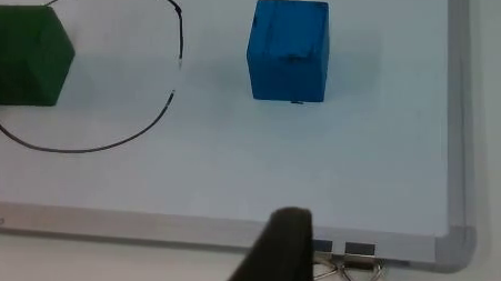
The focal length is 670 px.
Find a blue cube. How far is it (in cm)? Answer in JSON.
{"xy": [289, 51], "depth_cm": 42.3}
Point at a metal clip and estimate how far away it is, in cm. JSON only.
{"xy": [359, 269], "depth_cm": 39.0}
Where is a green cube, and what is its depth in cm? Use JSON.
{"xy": [26, 56], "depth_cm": 42.8}
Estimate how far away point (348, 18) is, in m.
0.51
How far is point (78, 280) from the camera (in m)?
0.39
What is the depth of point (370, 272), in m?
0.39
